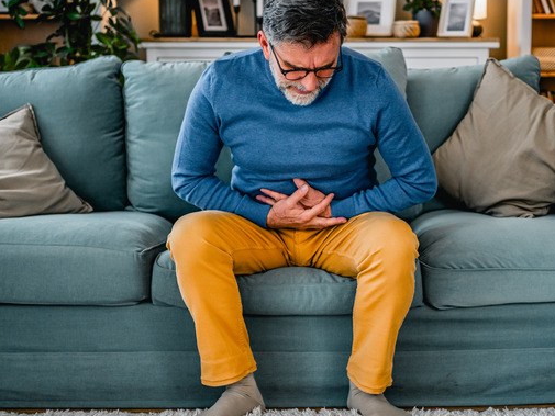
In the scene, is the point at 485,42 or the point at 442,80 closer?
the point at 442,80

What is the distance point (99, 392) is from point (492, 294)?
969 millimetres

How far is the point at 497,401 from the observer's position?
1748mm

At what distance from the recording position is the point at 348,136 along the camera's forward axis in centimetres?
173

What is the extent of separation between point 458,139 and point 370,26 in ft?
7.84

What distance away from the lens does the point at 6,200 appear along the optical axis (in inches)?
80.6

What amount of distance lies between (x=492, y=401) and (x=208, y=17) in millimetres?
3225

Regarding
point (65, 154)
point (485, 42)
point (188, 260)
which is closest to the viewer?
point (188, 260)

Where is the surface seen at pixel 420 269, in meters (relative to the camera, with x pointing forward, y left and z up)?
(1.72, -0.34, -0.15)

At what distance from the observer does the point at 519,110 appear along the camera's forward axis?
2.10 meters

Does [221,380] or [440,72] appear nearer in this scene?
[221,380]

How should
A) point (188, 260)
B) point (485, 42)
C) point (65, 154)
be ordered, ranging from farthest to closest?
point (485, 42)
point (65, 154)
point (188, 260)

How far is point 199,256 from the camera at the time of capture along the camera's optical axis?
62.9 inches

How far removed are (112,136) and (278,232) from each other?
754mm

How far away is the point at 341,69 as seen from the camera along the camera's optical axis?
5.43 feet

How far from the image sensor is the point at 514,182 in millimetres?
2031

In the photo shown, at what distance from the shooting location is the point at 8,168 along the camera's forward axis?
2099 millimetres

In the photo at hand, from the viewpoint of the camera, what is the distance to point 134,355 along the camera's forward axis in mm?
1778

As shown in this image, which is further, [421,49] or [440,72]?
[421,49]

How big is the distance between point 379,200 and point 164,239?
1.89ft

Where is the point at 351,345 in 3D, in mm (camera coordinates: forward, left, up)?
(1725, -174, -324)

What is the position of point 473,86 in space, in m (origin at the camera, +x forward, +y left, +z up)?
(2.25, -0.61, 0.38)

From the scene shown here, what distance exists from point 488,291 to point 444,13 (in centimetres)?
293
